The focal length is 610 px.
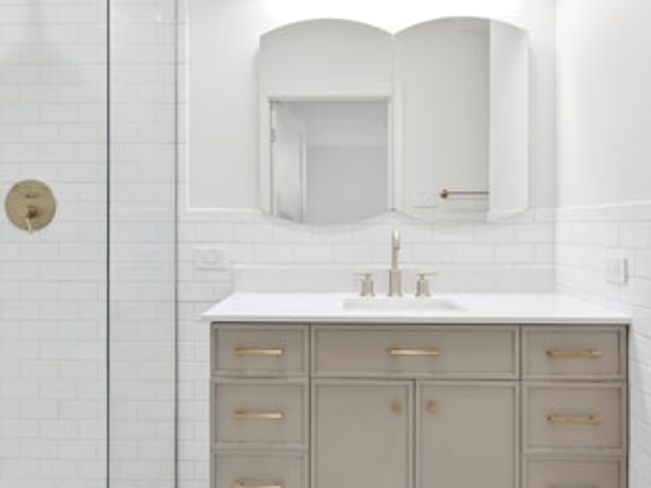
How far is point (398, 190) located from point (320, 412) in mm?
981

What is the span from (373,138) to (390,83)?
0.77 feet

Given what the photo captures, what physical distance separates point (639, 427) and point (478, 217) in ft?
3.17

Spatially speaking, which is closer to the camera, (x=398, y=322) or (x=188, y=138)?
(x=398, y=322)

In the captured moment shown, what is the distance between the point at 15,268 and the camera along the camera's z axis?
5.31 feet

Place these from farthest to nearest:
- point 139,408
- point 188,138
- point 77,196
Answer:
1. point 188,138
2. point 139,408
3. point 77,196

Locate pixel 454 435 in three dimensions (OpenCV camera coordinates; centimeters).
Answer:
(39, 59, 189)

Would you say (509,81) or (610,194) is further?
(509,81)

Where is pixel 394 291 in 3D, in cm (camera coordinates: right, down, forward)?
(26, 18, 237)

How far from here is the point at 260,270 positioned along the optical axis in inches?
97.3

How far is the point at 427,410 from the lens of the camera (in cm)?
189

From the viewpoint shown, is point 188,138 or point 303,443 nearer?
point 303,443

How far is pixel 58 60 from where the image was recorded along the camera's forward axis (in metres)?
1.69

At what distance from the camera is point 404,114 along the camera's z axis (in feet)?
8.05

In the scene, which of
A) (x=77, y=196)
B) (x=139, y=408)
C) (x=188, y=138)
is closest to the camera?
(x=77, y=196)

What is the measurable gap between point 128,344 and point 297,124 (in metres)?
1.08

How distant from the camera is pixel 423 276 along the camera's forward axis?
239cm

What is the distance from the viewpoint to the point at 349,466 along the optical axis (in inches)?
74.6

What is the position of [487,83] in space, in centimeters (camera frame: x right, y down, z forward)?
(65, -65, 246)

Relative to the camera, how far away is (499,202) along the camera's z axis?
246 cm

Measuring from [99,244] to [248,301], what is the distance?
1.88 feet

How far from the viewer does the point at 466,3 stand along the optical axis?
96.4 inches

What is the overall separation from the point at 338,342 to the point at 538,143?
123cm
